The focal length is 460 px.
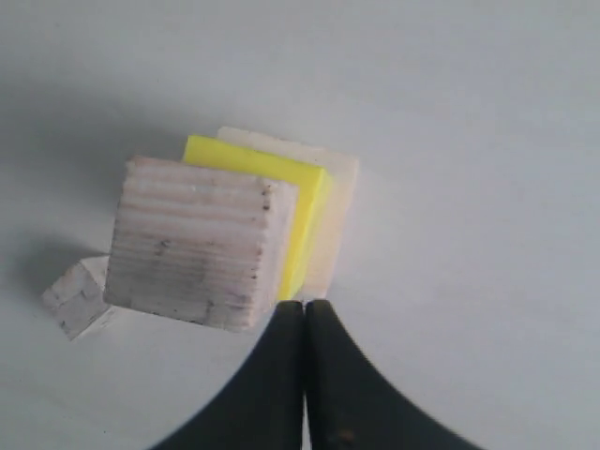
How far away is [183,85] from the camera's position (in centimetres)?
34.6

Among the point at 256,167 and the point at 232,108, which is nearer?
the point at 256,167

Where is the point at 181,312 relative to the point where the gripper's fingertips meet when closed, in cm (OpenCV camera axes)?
(-3.8, -0.1, 2.4)

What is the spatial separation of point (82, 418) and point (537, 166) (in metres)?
0.380

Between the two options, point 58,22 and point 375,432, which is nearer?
point 375,432

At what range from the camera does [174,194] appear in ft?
0.471

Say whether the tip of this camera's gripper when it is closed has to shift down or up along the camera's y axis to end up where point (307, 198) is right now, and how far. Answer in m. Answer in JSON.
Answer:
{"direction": "up", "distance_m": 0.037}

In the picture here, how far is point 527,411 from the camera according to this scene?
0.310 m

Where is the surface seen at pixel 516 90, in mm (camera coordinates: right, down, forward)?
(144, -77, 309)

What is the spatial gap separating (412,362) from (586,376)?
0.110 m

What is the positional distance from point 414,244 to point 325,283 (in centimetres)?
9.6

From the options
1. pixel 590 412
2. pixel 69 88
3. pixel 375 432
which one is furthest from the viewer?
pixel 69 88

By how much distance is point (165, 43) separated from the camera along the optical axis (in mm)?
348

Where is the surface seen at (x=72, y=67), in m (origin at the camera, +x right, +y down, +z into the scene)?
(-0.175, -0.108, 0.361)

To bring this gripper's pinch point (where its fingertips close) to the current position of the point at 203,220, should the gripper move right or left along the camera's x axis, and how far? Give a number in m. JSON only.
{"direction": "left", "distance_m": 0.031}

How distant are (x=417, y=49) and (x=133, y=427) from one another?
1.136ft

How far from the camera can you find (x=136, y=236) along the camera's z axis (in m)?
0.146

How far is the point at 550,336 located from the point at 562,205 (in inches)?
3.40

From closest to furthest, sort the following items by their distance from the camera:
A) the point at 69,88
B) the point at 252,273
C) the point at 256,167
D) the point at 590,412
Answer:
the point at 252,273, the point at 256,167, the point at 590,412, the point at 69,88

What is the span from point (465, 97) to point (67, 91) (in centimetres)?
29.6

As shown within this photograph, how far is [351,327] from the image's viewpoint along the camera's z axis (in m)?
0.329

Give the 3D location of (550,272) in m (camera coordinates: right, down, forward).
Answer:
(0.166, 0.043, 0.308)

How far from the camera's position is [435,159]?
31.9 cm

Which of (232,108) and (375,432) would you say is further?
(232,108)

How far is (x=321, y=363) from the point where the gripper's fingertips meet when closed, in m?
0.034

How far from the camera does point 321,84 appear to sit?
0.330 meters

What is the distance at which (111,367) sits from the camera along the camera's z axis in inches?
14.07
